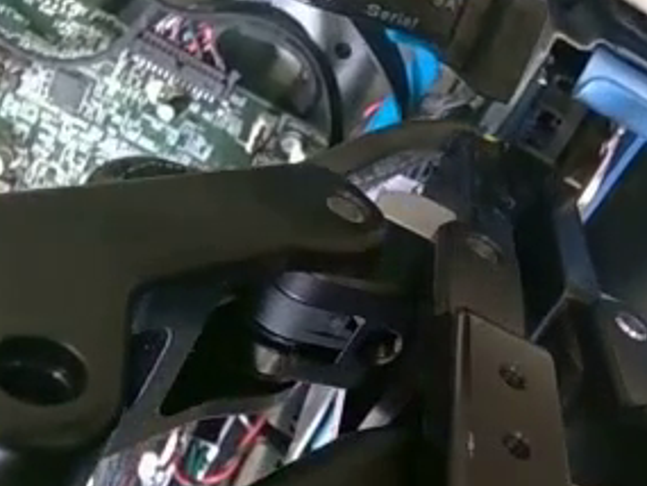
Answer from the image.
From the camera's viewpoint, is the surface at column 303, row 151 closer in than the surface at column 514, row 384?
Nope
Find the depth of the surface at column 32, row 14. No need to be exact.
About 30 cm
If you measured straight from the surface at column 309, row 221 to the surface at column 105, row 353 with a ruler, what would you get? No need to be exact.
About 4 cm
the depth at the surface at column 21, row 341? No need to be exact.
About 8 cm
What is the distance between the camera and the surface at column 105, row 353? No need to be exact.
About 8 cm
What depth would a depth sensor at the camera report for the surface at column 309, row 221? No need to be exact.
About 11 cm
Say how far the surface at column 32, row 14 is from the surface at column 21, row 341. No need to be exact.
About 25 cm
How far is it from the surface at column 303, row 151 over to the surface at column 452, row 273? No need to be exact.
About 20 cm
